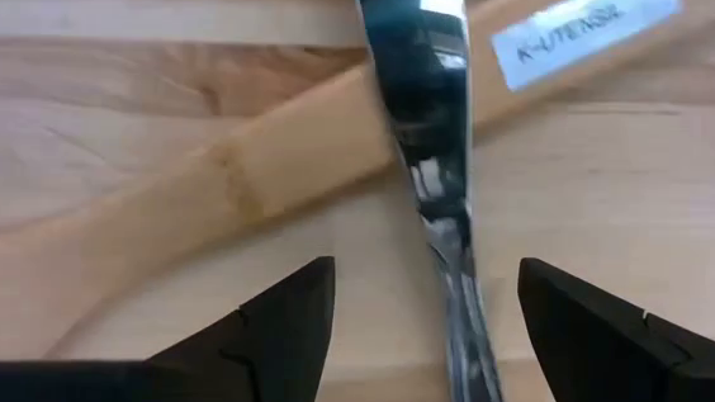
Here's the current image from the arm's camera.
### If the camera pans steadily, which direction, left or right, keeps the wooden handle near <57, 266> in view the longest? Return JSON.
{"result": "left"}

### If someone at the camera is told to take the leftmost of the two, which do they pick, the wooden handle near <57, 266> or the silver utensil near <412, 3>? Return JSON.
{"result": "the wooden handle"}

